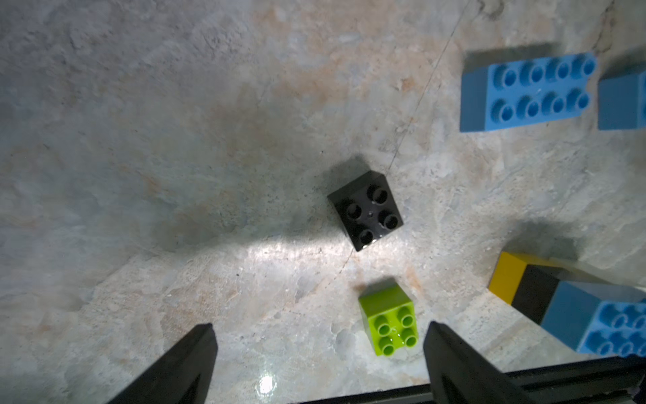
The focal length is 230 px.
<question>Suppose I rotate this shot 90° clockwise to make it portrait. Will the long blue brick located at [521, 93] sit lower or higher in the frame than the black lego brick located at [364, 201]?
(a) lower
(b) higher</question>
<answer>a</answer>
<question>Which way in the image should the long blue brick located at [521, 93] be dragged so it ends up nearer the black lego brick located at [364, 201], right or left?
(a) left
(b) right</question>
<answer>a</answer>
